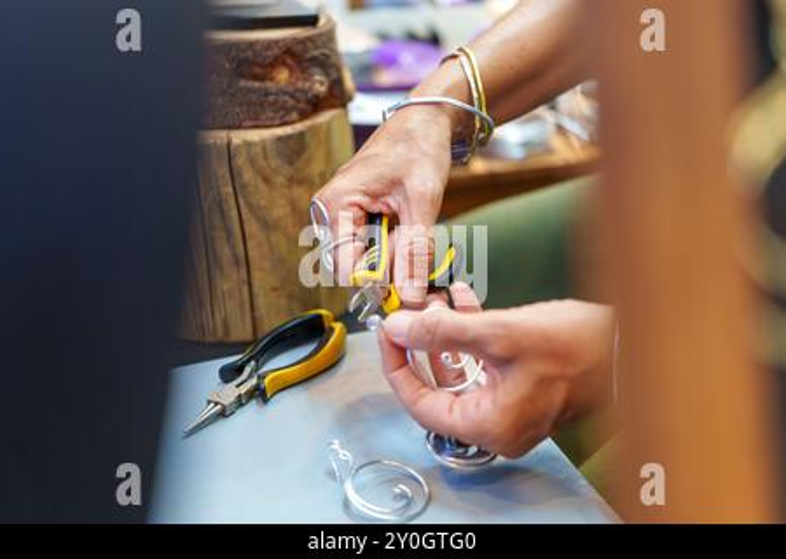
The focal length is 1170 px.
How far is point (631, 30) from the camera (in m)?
0.43
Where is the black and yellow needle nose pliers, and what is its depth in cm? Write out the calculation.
Position in the image: (278, 378)
Edge pixels: (184, 430), (339, 322)
Size in the image = √((339 - 184)² + (430 - 322)²) = 189 px
Physical size ≈ 11.4 cm
Distance from the camera = focal length × physical size / size in the image = 1170 × 11.4 / 189 = 70.6 cm
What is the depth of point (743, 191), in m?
0.43
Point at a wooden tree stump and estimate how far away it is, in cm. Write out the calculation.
Position in the image: (264, 177)
Edge pixels: (233, 341), (289, 30)
Size in the image = √((289 - 233)² + (341 - 30)²) = 316 px
Physical size ≈ 20.9 cm
Distance from the camera = focal length × physical size / size in the image = 1170 × 20.9 / 316 = 77.4 cm
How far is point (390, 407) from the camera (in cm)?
68.2
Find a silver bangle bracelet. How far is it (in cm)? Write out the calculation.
Position in the image: (441, 102)
Edge pixels: (388, 107), (493, 121)
Size in the image = √((493 - 388)² + (121 - 107)²) = 106 px
Physical size ≈ 6.8 cm
Distance from the camera = focal length × physical size / size in the image = 1170 × 6.8 / 106 = 75.1 cm
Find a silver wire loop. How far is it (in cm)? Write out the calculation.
Position in the image: (399, 491)
Edge pixels: (330, 463), (425, 507)
Size in the image = √((425 - 330)² + (507 - 463)²) = 105 px
Physical size ≈ 5.5 cm
Distance from the camera = focal length × physical size / size in the image = 1170 × 5.5 / 105 = 61.3 cm
